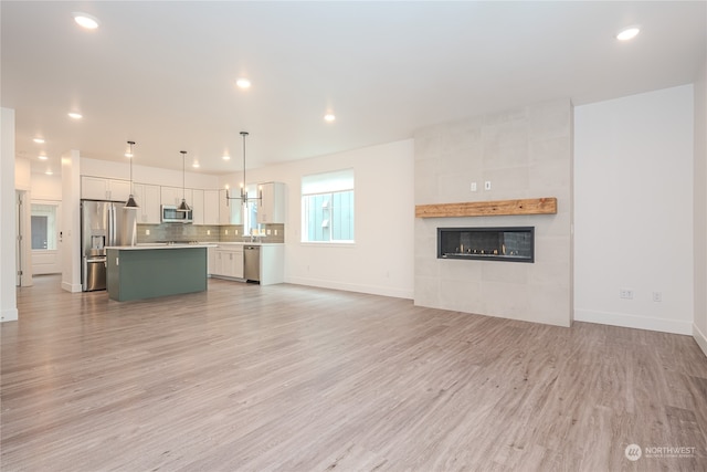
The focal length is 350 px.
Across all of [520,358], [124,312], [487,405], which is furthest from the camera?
[124,312]

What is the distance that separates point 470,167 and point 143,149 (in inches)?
239

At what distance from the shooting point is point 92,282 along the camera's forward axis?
7.02 meters

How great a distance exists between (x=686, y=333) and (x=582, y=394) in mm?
2494

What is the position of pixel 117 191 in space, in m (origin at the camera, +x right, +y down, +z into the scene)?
(-5.24, -0.98, 7.84)

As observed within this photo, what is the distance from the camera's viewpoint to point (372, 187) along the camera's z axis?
6.62 meters

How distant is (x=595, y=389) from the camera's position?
2.57 metres

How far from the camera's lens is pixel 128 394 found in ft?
8.16

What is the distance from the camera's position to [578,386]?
8.59ft

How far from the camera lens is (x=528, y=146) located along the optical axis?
178 inches

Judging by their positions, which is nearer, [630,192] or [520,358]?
[520,358]

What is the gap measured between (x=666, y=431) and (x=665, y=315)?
8.67 feet

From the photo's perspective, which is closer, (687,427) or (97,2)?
(687,427)

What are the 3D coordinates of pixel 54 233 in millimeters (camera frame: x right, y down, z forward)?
(-8269, -61, 9773)

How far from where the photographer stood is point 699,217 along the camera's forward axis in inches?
141

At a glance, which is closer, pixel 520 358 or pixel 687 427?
pixel 687 427

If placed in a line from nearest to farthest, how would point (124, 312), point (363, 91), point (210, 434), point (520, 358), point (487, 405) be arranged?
1. point (210, 434)
2. point (487, 405)
3. point (520, 358)
4. point (363, 91)
5. point (124, 312)

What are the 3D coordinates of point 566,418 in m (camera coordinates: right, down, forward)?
(1.31, 1.12, 2.17)

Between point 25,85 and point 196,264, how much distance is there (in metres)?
3.74

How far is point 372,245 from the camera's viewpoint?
6.64m

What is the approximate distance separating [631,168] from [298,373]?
441 cm

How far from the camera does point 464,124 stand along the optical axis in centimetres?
505

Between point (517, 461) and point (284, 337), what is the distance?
2605 mm
